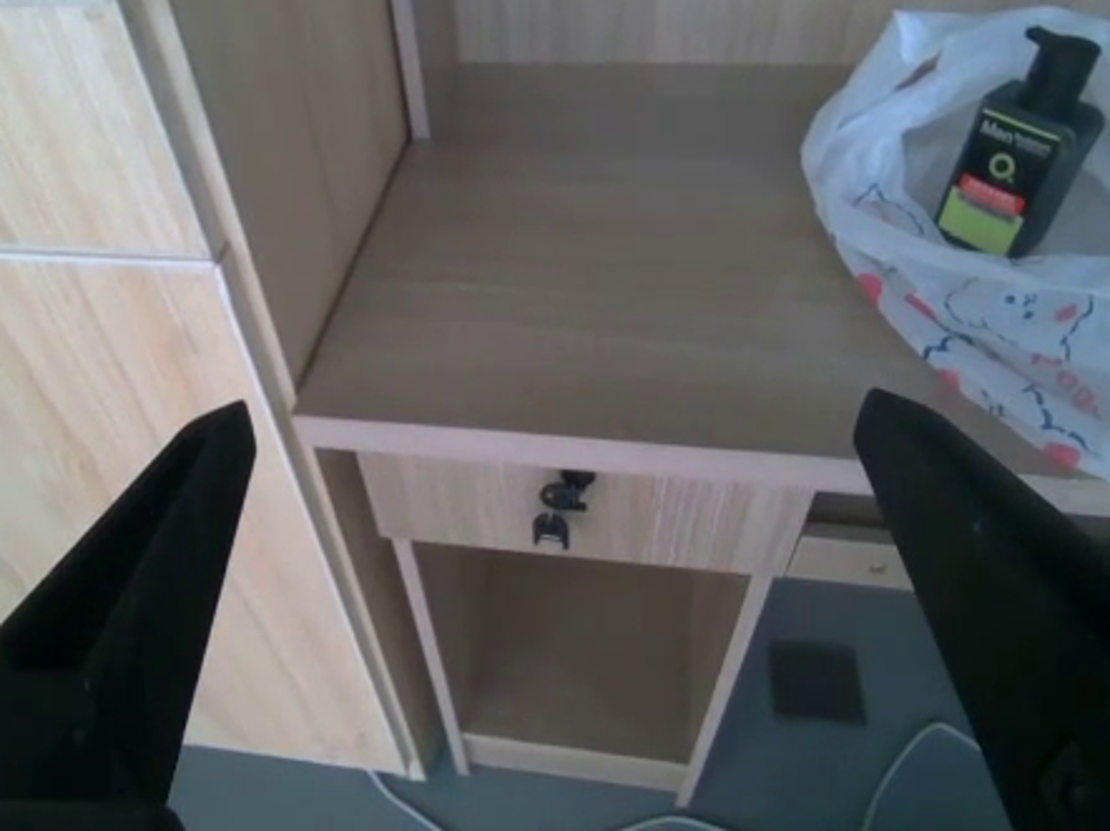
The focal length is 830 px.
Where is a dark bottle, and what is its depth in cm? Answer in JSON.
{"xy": [1035, 131], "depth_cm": 46.6}
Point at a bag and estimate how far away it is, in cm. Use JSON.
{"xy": [1103, 340], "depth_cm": 39.0}
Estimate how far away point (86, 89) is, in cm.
33.6
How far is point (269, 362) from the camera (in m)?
0.46
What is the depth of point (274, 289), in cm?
44.2
